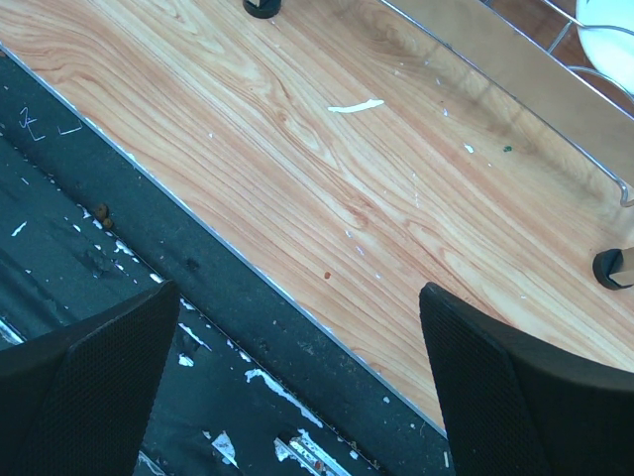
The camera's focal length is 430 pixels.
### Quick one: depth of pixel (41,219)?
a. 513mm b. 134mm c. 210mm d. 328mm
c. 210mm

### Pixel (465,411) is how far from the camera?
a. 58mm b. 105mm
b. 105mm

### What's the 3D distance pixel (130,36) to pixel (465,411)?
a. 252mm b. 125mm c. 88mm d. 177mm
a. 252mm

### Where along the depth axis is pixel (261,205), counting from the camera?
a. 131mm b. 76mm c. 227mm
c. 227mm

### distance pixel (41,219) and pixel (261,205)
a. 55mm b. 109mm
b. 109mm

